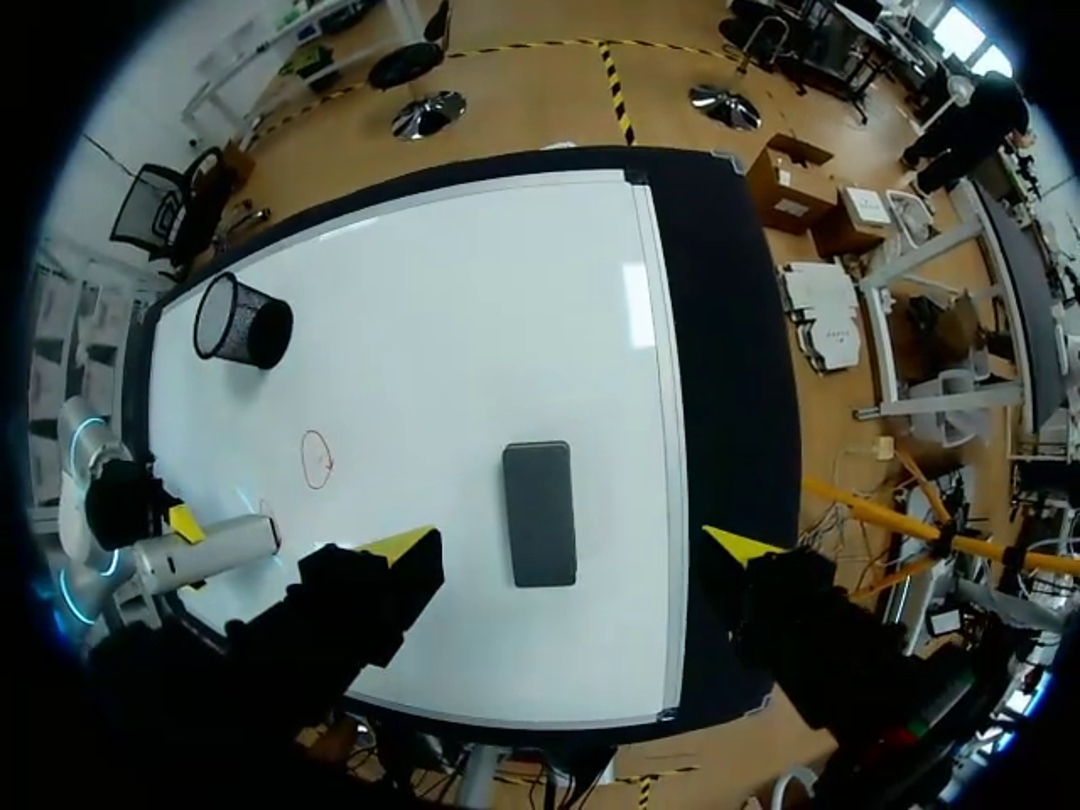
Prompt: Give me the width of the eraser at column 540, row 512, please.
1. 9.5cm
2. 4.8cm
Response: 2

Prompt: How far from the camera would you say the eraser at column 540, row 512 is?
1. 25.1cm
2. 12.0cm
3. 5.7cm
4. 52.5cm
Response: 1

